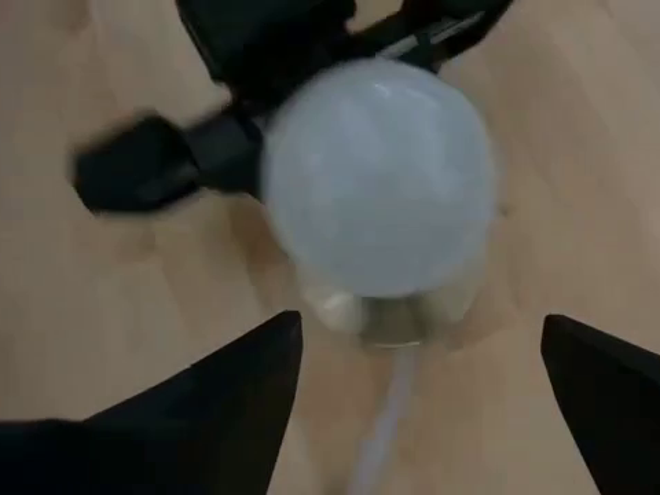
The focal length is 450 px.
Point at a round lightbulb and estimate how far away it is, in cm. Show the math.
Location: (380, 162)
Edge pixels: (379, 59), (379, 296)
Apparent size = 296 - 59 = 237 px
Real size ~ 5.8 cm
Depth = focal length * real size / apparent size = 450 * 5.8 / 237 = 11.0 cm
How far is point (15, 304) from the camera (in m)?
0.239
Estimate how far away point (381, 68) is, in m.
0.109
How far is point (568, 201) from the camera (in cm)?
24.7
